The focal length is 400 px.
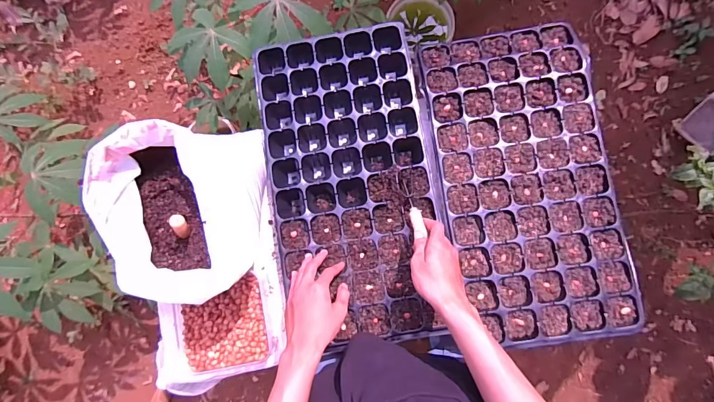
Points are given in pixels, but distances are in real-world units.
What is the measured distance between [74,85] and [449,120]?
4.657 ft

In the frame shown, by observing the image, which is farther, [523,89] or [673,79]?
[673,79]

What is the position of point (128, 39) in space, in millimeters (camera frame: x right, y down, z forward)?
(-834, -588, 1458)

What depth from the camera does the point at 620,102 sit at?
1.440 meters

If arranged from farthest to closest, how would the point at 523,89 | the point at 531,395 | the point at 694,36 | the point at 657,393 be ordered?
the point at 657,393 → the point at 694,36 → the point at 523,89 → the point at 531,395

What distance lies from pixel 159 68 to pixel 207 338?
1171 millimetres

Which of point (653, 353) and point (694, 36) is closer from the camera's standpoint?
point (694, 36)

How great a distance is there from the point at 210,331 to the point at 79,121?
1207 mm

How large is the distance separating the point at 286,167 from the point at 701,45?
1520mm

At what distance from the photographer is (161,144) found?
54.8 centimetres

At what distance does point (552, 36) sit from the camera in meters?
0.695

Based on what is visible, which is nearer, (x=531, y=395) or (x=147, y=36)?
(x=531, y=395)

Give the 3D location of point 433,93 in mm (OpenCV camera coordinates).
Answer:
(129, -183, 678)

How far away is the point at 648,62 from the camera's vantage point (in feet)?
4.743

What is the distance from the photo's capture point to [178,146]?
54.1 cm

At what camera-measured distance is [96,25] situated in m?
1.503

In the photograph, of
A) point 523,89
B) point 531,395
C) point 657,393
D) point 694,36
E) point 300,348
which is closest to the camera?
point 531,395

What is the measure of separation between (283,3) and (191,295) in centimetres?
59.9

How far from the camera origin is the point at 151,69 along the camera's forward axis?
4.773 feet

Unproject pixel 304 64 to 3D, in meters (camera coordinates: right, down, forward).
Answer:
(-0.097, -0.251, 0.736)

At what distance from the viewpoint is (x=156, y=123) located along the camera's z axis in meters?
0.522

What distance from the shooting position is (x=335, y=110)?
2.370ft

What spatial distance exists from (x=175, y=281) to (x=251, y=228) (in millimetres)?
120
